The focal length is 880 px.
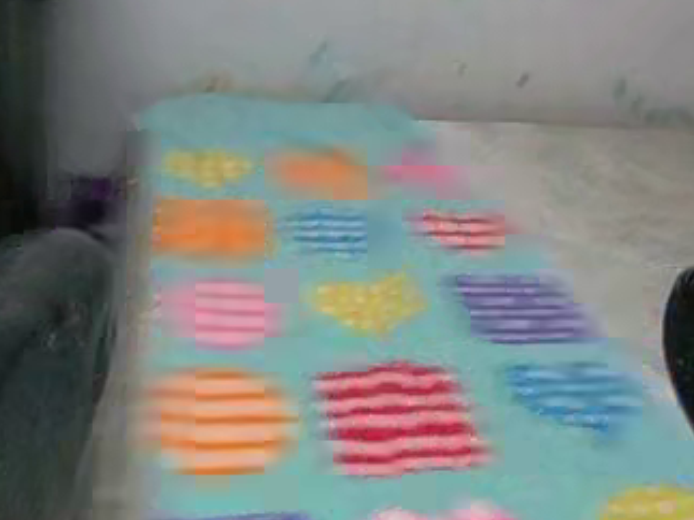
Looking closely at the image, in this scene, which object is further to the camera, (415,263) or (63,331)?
(415,263)

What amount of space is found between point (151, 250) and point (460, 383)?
0.362 metres

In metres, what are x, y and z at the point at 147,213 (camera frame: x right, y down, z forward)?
(-0.229, -0.054, 1.003)

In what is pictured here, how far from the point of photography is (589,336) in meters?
0.893

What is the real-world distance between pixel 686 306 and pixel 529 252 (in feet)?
3.161

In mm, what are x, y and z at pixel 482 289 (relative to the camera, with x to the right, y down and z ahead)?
(147, 31, 952)

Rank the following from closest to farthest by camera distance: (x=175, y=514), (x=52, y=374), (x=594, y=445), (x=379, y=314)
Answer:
(x=52, y=374) → (x=175, y=514) → (x=594, y=445) → (x=379, y=314)

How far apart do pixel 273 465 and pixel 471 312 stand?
12.42 inches

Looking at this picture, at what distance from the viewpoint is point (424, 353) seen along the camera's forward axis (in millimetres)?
830

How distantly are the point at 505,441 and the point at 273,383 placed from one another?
0.663 ft

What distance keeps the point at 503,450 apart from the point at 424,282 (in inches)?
10.57

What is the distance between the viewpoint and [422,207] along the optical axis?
1118 millimetres

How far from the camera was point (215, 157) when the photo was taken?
116.9cm

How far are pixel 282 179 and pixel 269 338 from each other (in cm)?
36.1

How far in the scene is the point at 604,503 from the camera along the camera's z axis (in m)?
0.679

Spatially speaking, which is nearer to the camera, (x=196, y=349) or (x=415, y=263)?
(x=196, y=349)

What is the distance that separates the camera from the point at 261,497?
0.643 metres

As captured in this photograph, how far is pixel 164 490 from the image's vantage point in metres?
0.638

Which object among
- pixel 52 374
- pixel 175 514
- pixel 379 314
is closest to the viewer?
pixel 52 374

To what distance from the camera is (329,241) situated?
1002mm

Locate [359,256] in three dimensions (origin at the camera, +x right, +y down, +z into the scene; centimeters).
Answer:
(1.5, -0.4, 98.0)

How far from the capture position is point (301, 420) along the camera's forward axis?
72.7 cm
